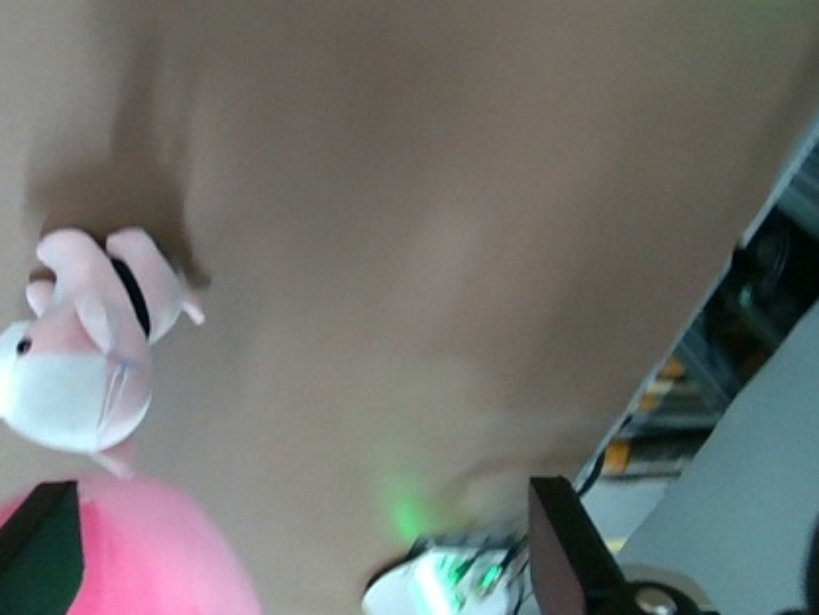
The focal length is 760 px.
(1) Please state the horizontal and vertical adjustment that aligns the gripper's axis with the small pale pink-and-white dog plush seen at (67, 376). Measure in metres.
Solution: 0.173 m to the left / 0.085 m down.
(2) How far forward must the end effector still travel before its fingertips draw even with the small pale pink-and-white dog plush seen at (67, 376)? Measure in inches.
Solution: About 12.8 in.
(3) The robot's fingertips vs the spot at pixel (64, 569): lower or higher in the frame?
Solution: Higher.
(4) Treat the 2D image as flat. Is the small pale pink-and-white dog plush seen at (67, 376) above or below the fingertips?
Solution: Above.
